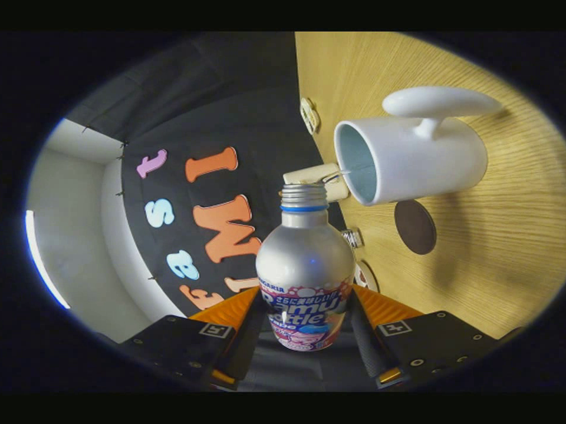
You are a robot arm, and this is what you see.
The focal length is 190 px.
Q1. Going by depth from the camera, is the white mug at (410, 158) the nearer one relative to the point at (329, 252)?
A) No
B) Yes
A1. B)

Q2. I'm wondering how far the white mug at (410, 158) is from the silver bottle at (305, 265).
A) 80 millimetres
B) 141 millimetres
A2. A)

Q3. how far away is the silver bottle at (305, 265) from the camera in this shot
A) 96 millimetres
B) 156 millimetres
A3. A)

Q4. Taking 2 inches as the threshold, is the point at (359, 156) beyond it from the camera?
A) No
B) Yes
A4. B)

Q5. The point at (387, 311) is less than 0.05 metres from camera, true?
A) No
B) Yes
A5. A)

